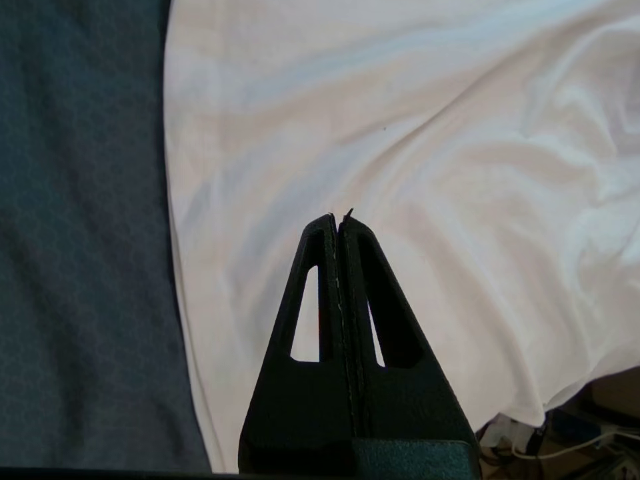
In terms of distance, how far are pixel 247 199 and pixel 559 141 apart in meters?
0.328

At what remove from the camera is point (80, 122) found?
0.600 ft

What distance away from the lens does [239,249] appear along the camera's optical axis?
227 mm

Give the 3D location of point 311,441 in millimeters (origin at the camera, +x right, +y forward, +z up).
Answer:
(-2, 72, -34)

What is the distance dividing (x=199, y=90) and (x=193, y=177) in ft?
0.139

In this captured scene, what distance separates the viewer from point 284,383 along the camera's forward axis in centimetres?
8.1

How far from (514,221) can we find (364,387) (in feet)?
1.094

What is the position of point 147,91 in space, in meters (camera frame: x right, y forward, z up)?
(-0.081, 0.200, 0.070)

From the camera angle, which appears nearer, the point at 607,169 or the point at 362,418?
the point at 362,418

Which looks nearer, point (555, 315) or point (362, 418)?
point (362, 418)

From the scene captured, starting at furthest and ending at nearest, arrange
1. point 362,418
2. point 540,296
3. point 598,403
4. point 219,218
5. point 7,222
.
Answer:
1. point 598,403
2. point 540,296
3. point 219,218
4. point 7,222
5. point 362,418

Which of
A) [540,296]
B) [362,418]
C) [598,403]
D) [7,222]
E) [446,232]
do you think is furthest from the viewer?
[598,403]

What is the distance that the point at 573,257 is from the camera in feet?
1.396

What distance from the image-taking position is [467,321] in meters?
0.346

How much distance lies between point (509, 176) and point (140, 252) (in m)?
0.296

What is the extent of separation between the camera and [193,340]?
8.45 inches

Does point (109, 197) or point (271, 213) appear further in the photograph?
point (271, 213)

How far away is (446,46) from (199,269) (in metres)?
0.232

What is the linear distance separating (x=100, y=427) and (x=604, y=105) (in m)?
0.511

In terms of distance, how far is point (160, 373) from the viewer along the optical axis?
205 mm

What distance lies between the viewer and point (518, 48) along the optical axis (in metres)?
0.363

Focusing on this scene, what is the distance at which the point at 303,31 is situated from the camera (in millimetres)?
240

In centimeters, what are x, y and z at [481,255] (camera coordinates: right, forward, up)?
(12.7, 34.9, -1.3)
